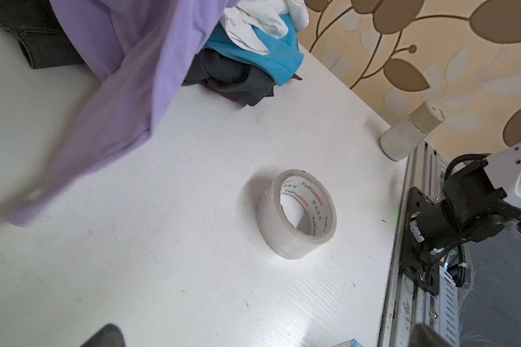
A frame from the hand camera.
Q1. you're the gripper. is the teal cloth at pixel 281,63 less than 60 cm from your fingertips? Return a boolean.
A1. true

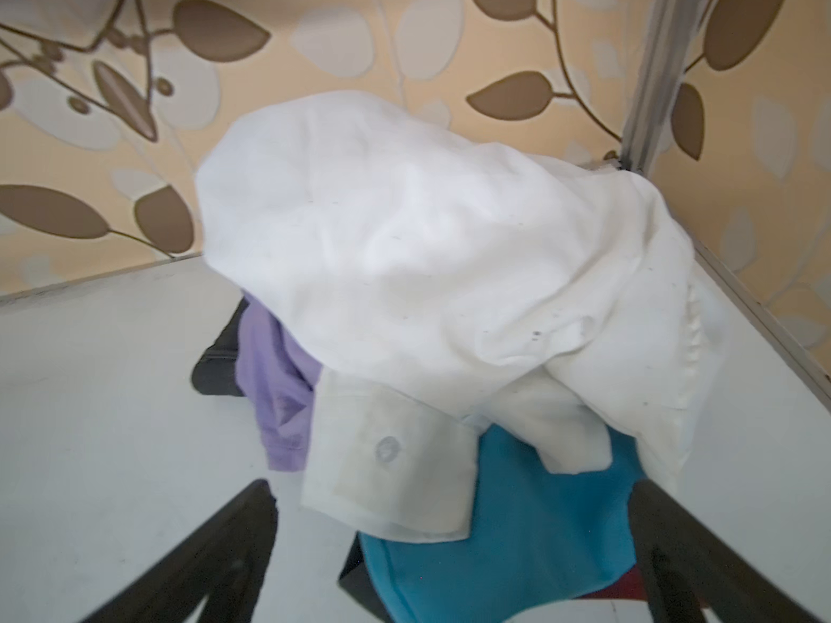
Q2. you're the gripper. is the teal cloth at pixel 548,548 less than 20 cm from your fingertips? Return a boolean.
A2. true

